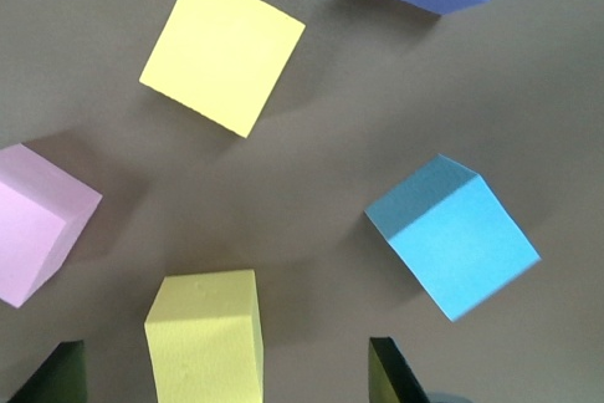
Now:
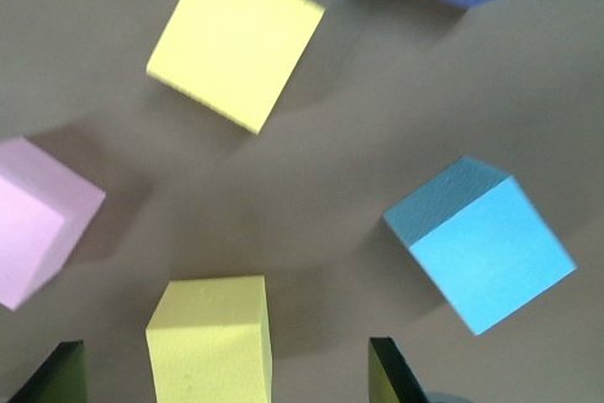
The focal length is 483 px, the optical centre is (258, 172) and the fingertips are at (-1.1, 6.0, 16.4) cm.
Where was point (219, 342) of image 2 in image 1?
[213, 333]
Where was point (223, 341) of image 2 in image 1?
[216, 332]
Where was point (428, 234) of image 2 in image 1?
[406, 228]
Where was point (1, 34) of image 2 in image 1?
out of view
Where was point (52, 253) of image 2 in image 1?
[54, 253]
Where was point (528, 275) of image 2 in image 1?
[497, 265]
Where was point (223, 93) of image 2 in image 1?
[212, 103]
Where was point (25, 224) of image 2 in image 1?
[27, 227]
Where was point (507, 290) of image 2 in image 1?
[479, 279]
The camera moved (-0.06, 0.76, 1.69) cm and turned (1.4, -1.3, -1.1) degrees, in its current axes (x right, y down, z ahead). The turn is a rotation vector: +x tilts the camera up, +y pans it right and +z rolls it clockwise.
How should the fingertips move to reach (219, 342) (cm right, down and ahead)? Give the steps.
In image 1: (213, 333)
Lens distortion: small
With the camera's turn undone = (213, 333) rotated by (-1.4, 1.3, 1.1) degrees = (220, 345)
Disparity in y = 345 - 342 = 3 px, too small to triangulate
Depth by eye ≈ 24.5 cm
Right of the camera = (x - centre x) × depth / focal length = (219 - 258) × 24.5 / 483 = -2.0 cm
Down from the camera = (y - centre y) × depth / focal length = (342 - 172) × 24.5 / 483 = 8.6 cm
Offset = (right, down, depth) - fingertips = (-2.0, 8.6, 24.5) - (-1.1, 6.0, 16.4) = (-0.9, 2.6, 8.1) cm
Would the fingertips close on that exact spot? no
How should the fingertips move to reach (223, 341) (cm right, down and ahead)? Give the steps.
In image 1: (216, 332)
Lens distortion: small
With the camera's turn undone = (216, 332) rotated by (-1.4, 1.3, 1.1) degrees = (224, 344)
Disparity in y = 344 - 341 = 3 px, too small to triangulate
Depth by eye ≈ 24.5 cm
Right of the camera = (x - centre x) × depth / focal length = (223 - 258) × 24.5 / 483 = -1.8 cm
Down from the camera = (y - centre y) × depth / focal length = (341 - 172) × 24.5 / 483 = 8.6 cm
Offset = (right, down, depth) - fingertips = (-1.8, 8.6, 24.5) - (-1.1, 6.0, 16.4) = (-0.7, 2.6, 8.1) cm
Would the fingertips close on that exact spot? no
